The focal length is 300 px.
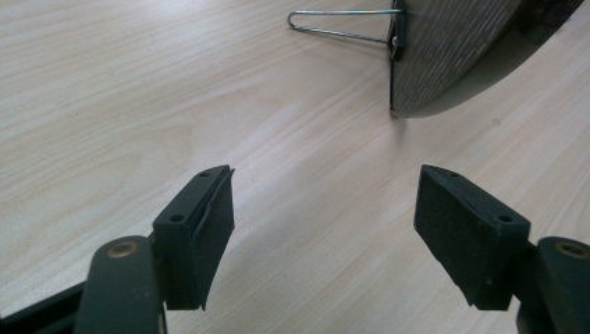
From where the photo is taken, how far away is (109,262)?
0.062 metres

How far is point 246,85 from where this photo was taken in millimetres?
178

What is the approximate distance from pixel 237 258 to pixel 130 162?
7.1 cm

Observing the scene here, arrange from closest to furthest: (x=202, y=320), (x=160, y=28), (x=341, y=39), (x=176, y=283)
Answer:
(x=176, y=283)
(x=202, y=320)
(x=160, y=28)
(x=341, y=39)

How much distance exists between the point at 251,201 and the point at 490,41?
114mm

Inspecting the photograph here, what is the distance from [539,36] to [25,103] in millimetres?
210

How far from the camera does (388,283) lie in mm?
147

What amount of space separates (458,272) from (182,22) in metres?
0.198

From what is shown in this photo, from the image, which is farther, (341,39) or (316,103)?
(341,39)

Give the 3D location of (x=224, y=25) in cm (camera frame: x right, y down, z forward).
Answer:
(-4.6, -9.1, 19.4)

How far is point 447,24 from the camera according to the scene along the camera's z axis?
0.111 m

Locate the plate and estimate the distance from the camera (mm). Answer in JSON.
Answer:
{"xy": [451, 48], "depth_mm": 104}

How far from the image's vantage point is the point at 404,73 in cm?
16.7

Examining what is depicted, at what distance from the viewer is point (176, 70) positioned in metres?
0.174

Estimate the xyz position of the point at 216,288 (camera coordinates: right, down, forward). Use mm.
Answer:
(-35, 53, 132)

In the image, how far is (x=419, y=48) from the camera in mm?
144

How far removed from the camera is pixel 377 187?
16.7 centimetres

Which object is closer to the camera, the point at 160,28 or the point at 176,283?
the point at 176,283

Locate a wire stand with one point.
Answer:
(341, 22)
